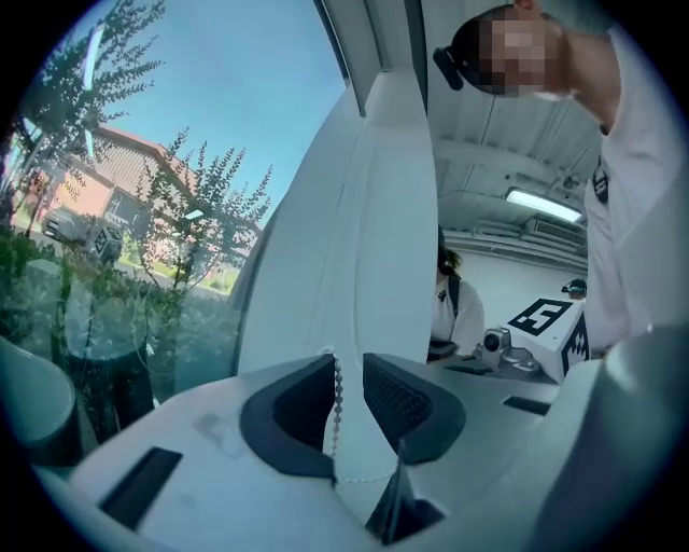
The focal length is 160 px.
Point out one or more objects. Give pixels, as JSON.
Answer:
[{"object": "chain", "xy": [337, 410]}]

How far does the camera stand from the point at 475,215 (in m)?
1.799

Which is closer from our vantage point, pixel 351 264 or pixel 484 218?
pixel 351 264

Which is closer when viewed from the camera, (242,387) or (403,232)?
(242,387)

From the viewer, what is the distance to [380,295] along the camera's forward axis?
27.9 cm

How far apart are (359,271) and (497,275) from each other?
278.4 centimetres

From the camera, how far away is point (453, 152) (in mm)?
1040

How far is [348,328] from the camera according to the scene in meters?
0.277

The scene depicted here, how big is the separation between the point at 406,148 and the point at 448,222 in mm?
2313

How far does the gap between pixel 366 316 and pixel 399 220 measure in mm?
194

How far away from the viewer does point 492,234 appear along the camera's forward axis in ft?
5.819

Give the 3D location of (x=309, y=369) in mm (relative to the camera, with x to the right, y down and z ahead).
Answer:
(-19, 49, 77)

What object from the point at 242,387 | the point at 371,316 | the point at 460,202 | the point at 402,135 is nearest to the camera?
the point at 242,387

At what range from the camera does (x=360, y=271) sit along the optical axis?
0.296 metres

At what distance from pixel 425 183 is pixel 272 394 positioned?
40.8 cm

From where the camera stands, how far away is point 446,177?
1.443 m

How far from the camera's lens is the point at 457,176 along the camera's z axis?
4.524 feet

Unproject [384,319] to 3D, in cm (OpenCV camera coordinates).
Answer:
(6.6, 7.7, 26.8)
